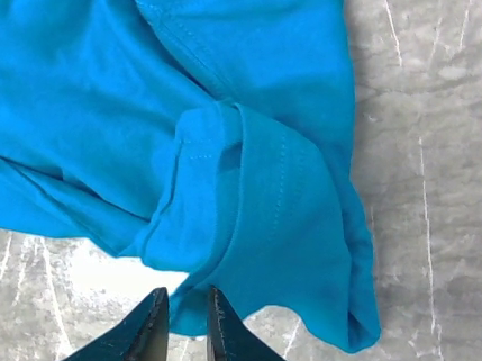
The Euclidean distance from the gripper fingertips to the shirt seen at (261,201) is 46 mm.
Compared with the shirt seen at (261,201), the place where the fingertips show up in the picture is lower.
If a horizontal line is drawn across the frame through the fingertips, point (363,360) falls below it.
